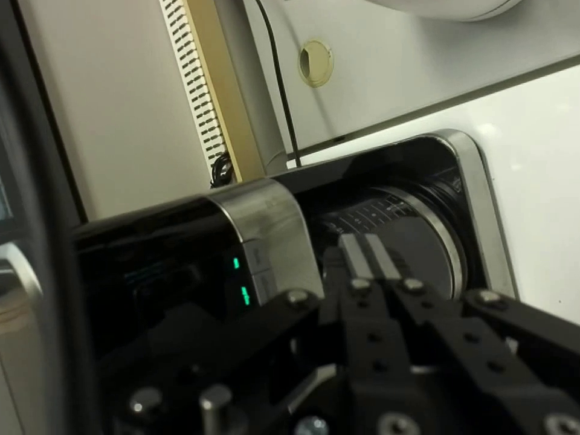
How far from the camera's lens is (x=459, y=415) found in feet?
0.284

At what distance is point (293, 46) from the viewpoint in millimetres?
692

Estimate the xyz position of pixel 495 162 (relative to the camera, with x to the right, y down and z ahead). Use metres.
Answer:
(0.176, -0.047, 0.386)

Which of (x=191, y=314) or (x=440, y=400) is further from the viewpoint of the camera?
(x=191, y=314)

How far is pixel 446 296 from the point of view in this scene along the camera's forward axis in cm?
34.2

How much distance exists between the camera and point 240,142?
66.0 centimetres

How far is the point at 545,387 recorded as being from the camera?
83 millimetres

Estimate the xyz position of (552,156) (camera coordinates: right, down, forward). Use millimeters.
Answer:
(206, -48, 354)

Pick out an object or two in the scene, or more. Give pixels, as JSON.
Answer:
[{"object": "silver band", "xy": [282, 232]}]

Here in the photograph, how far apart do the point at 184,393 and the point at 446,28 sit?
21.81 inches

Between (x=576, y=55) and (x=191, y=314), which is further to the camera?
(x=576, y=55)

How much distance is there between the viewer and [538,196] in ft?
1.205

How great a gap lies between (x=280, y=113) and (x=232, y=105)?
95 millimetres

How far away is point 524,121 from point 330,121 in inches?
13.50

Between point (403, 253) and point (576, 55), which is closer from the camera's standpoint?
point (403, 253)

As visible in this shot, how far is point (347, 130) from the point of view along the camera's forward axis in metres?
0.657

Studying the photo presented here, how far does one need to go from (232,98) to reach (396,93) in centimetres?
24.1

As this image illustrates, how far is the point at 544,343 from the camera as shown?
0.109 metres
